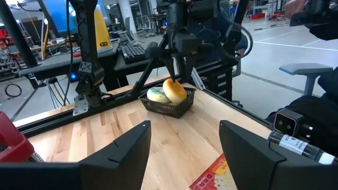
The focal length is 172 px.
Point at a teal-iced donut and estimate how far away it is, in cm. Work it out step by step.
Pixel: (157, 95)
Edges: (146, 95), (166, 95)
Size in pixels = 166 - 146 = 20 px
Actual size ≈ 6.0 cm
Distance from the camera = focal length · actual size / size in pixels = 172 · 6.0 / 20 = 51.6 cm
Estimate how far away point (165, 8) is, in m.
0.45
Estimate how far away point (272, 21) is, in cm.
566.5
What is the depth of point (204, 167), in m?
0.33
